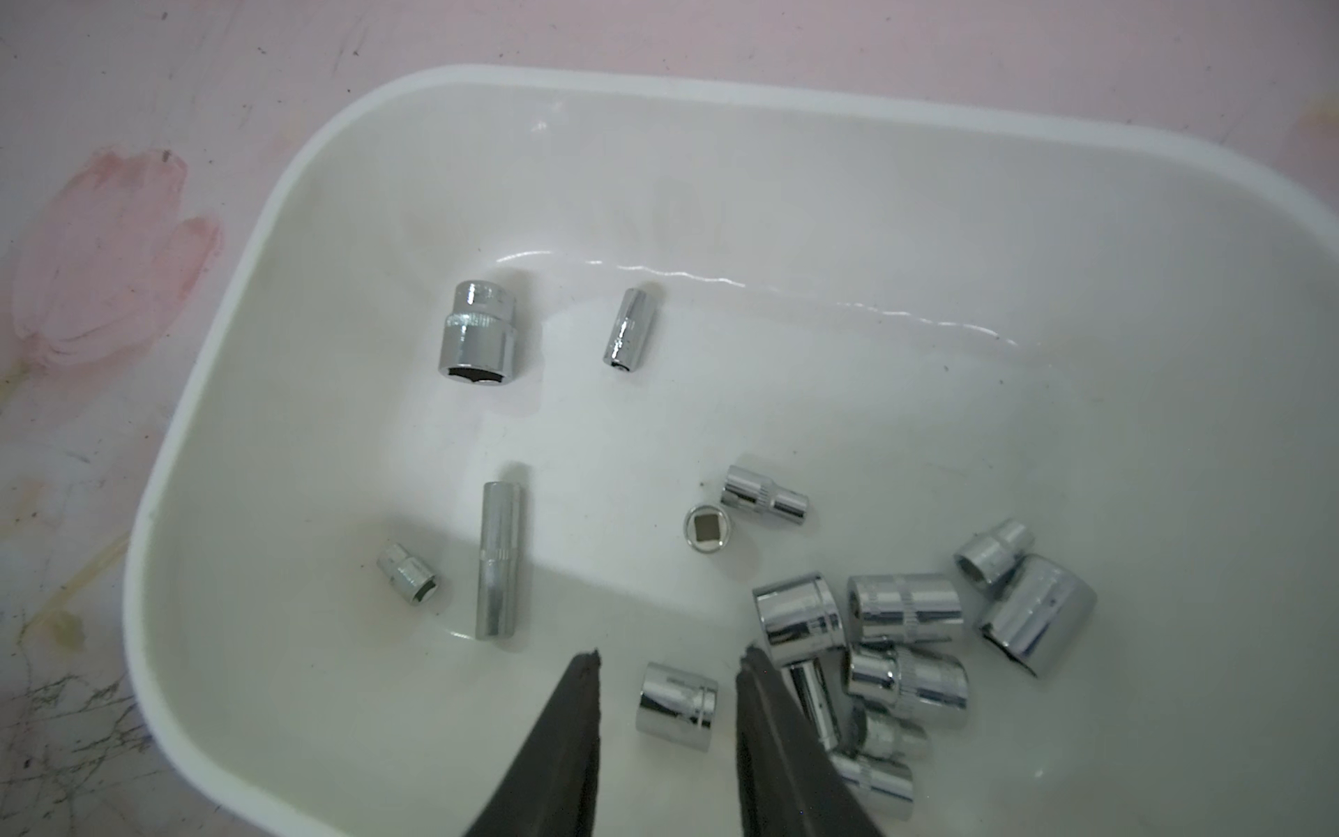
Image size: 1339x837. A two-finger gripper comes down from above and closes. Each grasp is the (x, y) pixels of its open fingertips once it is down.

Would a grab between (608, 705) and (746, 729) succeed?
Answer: Yes

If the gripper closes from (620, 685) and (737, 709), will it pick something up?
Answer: Yes

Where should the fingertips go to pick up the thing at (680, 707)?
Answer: [[619, 690], [737, 722]]

